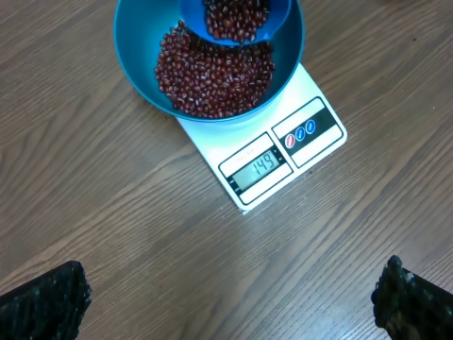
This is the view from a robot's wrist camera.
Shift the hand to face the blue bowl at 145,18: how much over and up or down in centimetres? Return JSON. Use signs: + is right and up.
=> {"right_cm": -9.2, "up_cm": 7.5}
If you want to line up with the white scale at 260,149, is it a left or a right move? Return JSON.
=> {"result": "right"}
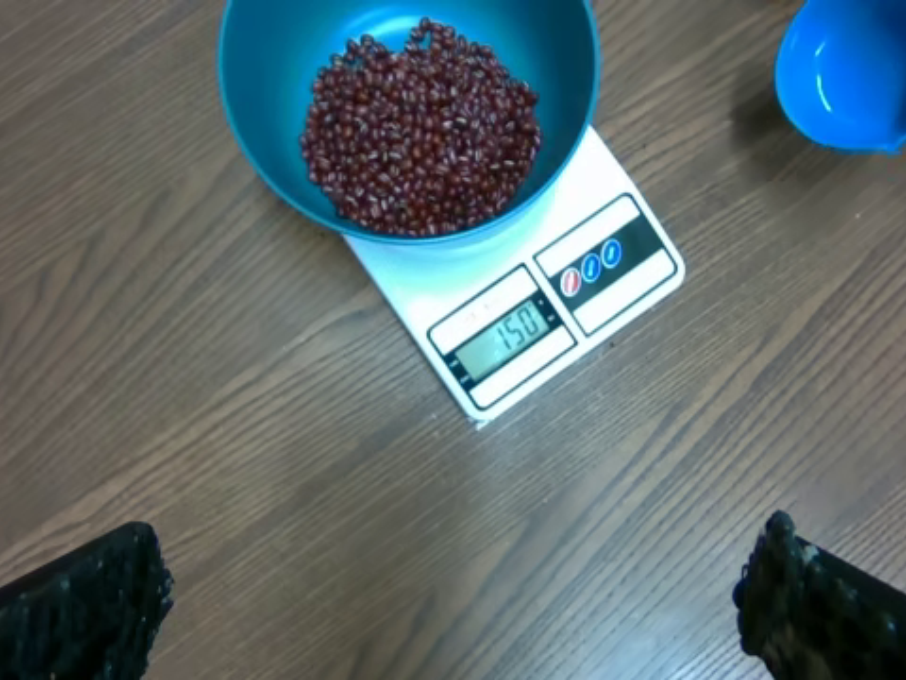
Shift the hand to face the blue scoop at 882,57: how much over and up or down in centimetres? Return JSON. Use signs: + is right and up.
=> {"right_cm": 21.7, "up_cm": 6.6}
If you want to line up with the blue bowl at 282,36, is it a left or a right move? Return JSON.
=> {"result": "left"}
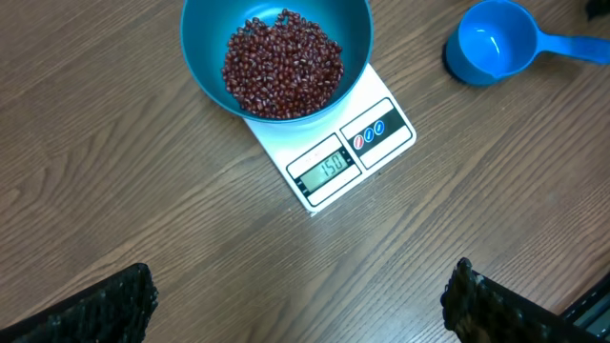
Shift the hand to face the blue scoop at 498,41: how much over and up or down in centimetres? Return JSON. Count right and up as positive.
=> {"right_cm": 23.6, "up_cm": 5.1}
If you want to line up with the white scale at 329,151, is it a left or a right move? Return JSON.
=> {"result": "right"}
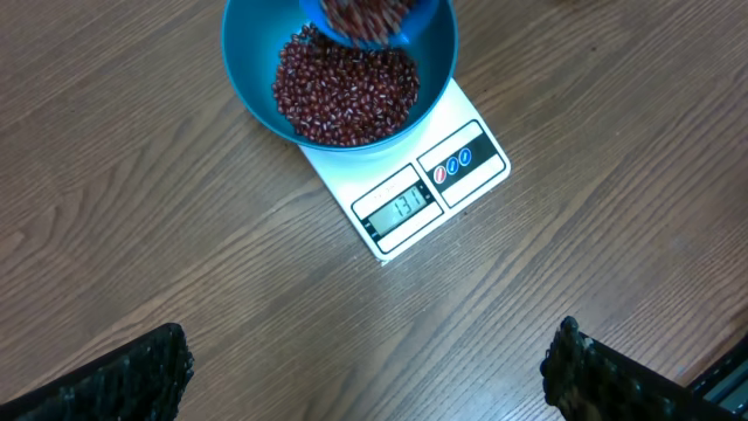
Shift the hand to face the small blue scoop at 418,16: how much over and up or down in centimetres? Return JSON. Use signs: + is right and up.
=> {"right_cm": 2.7, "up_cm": 7.7}
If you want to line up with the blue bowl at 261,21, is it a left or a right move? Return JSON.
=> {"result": "left"}
